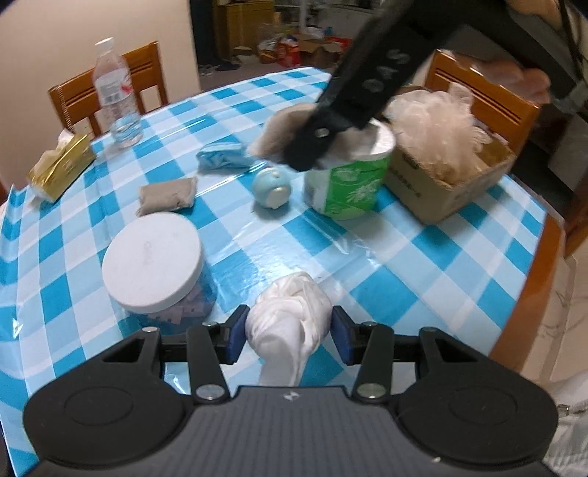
How far from the blue crumpled cloth at [221, 158] is the checked table at [423, 279]? Round it.
About 30 centimetres

How far from the green-and-white paper roll at [346, 184] is the grey-brown pouch at [167, 195]? Round it.
About 22 centimetres

How far from the white-lidded jar at [154, 261] is the beige cloth at [279, 132]? Round it.
About 14 centimetres

How far from the small blue plush toy at [272, 189] is the white knotted cloth at [290, 316]? Round it.
About 20 centimetres

How far from pixel [486, 217] is pixel [516, 195]? Round it.
About 14 centimetres

How far from pixel [90, 78] is pixel [392, 146]? Round it.
About 88 centimetres

